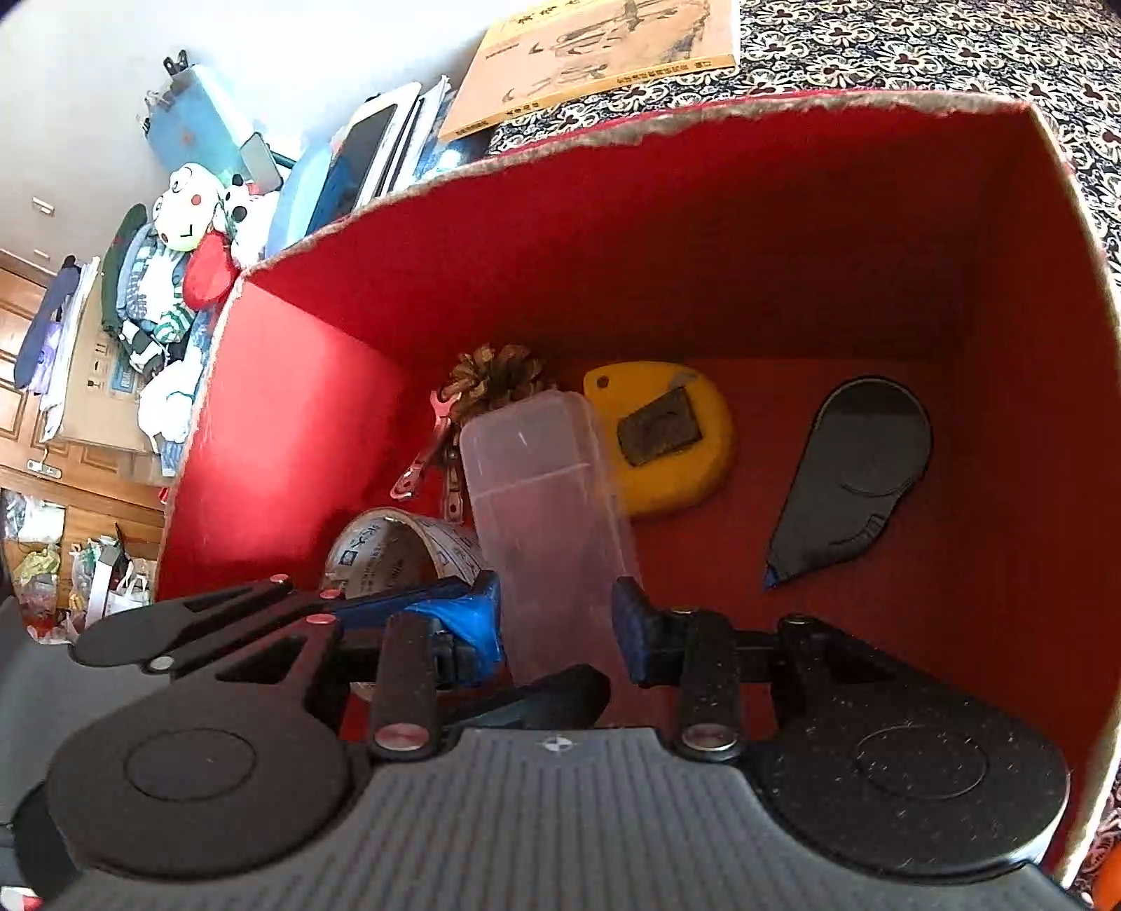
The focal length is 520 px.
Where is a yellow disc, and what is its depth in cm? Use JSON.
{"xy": [665, 434], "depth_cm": 18.6}
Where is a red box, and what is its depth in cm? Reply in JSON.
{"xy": [700, 231], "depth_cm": 12.8}
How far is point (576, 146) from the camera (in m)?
0.108
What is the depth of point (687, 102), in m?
0.256
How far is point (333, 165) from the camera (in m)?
0.445
